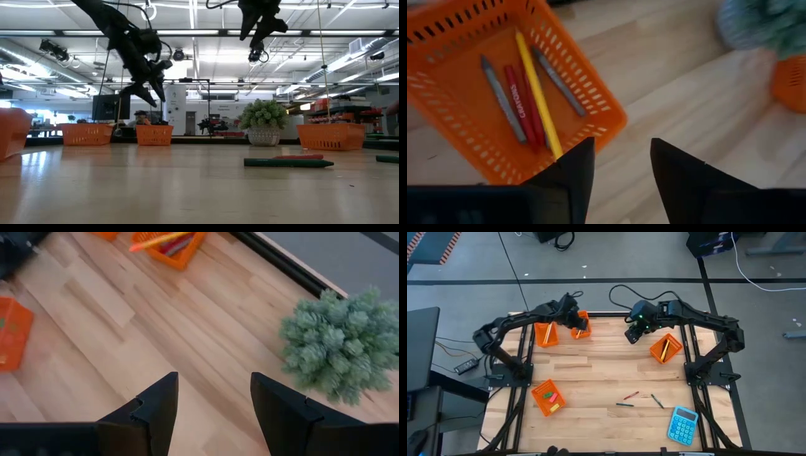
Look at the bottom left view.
1. How much farther forward along the gripper's pointing direction is the small green plant @ <340, 344> than the fingertips?
11.3 centimeters
2. do i go right to grab the small green plant @ <340, 344>? Write 1 for yes and 0 for no.
1
